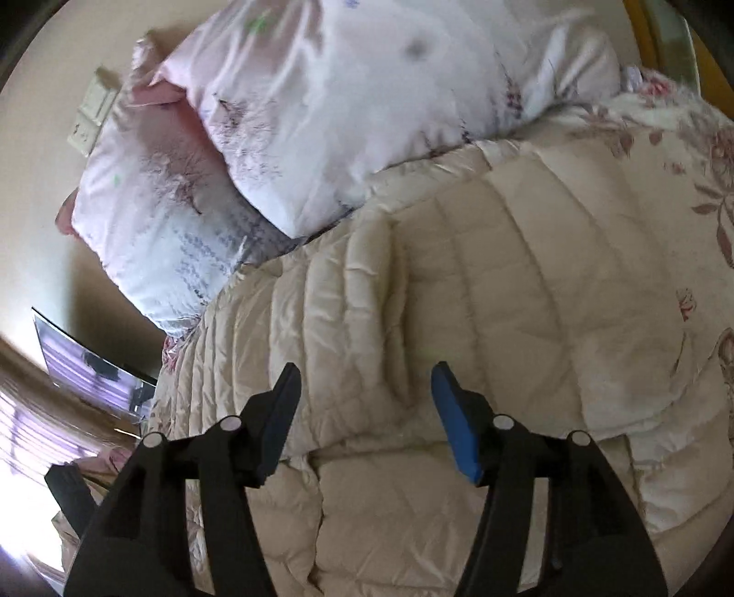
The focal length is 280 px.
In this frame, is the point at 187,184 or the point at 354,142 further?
the point at 187,184

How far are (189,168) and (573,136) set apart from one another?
456 mm

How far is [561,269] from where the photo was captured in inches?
4.74

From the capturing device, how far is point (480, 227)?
168 mm

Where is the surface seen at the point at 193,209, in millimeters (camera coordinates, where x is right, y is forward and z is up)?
(-233, 314, 123)

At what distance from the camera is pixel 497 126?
0.217 meters

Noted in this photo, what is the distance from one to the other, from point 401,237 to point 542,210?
0.348 ft

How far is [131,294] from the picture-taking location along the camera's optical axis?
40.9cm

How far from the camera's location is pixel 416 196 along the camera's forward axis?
0.236 m

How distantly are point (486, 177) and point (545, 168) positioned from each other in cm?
4.9

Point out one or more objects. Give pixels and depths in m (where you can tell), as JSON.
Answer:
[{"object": "wall switch", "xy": [94, 115]}, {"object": "jacket", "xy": [459, 299], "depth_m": 0.154}]

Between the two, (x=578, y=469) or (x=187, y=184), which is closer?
(x=578, y=469)

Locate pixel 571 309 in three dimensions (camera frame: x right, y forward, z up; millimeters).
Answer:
(101, 111, -4)

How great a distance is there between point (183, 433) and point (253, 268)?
0.240m

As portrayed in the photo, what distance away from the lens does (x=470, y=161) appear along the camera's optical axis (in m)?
0.220

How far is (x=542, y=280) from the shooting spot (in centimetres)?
12.6

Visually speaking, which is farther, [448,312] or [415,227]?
[415,227]

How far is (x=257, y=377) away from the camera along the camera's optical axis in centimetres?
24.2
